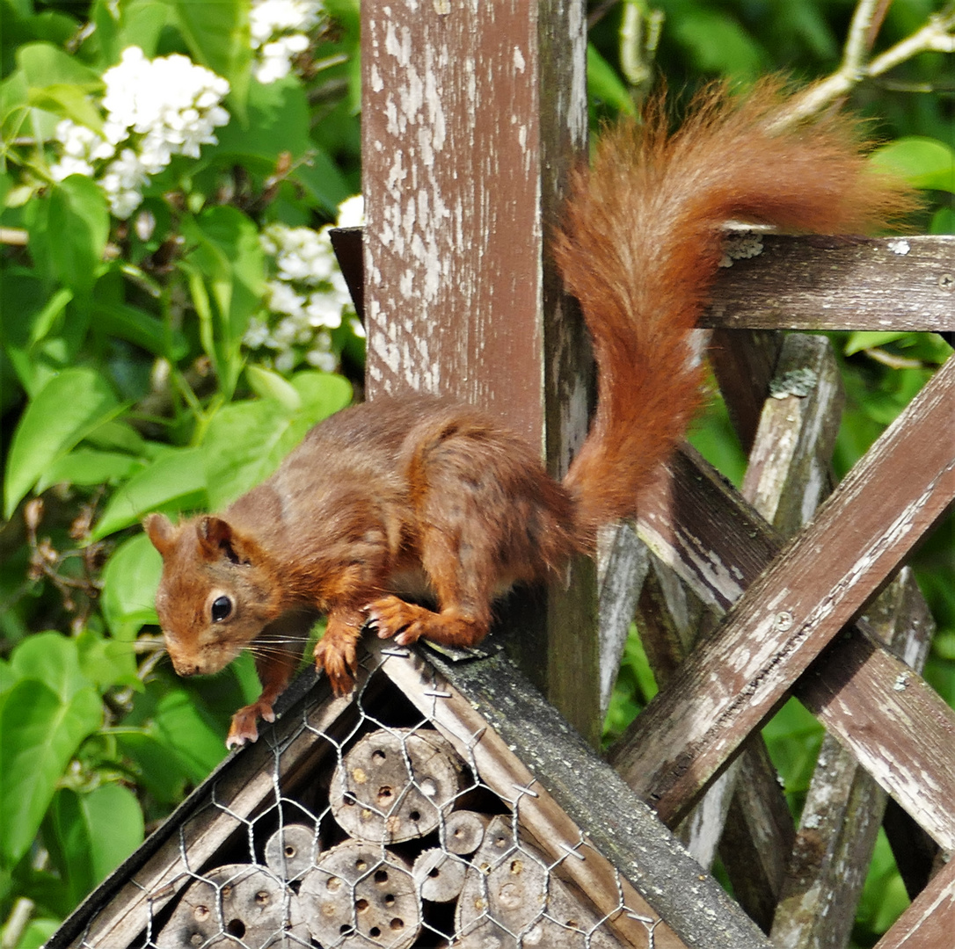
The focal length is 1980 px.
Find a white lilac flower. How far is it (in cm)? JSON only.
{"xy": [144, 124], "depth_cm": 90.5}
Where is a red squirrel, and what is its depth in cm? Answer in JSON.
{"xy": [472, 466], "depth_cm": 70.7}
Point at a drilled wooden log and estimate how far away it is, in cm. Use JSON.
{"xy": [395, 785], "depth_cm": 65.2}
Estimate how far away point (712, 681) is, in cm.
74.4
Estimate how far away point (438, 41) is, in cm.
70.9
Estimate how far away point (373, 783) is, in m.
0.653
